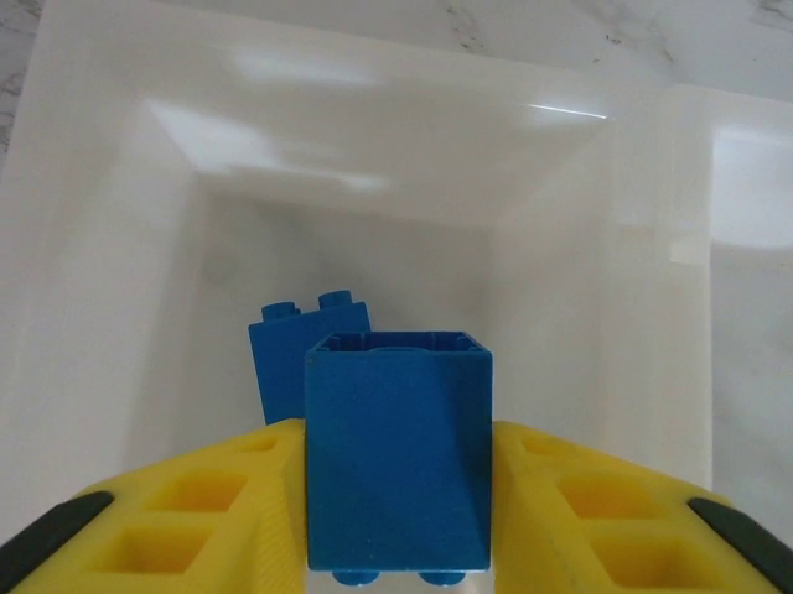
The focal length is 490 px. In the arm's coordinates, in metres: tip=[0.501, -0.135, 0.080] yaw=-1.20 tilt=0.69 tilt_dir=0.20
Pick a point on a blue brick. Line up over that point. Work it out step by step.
Blue brick: at (397, 452)
Spot straight below the gripper: (399, 445)
Offset right in the image ≈ -0.003 m
Offset up in the image ≈ 0.001 m
Image right, in the arm's axes = (cos(yaw), sin(yaw)) = (cos(-1.20), sin(-1.20)) = (0.362, -0.932)
Image up, in the arm's axes = (-sin(yaw), cos(yaw)) = (0.932, 0.362)
Move = offset right · image right + offset up · image up = -0.003 · (0.362, -0.932) + 0.001 · (0.932, 0.362) = (0.000, 0.003) m
Target = tip + move = (0.501, -0.135) + (0.000, 0.003) = (0.501, -0.132) m
Length of the move = √(0.000² + 0.003²) = 0.003 m
Already lined up (within 0.02 m)? 0.003 < 0.02, so yes
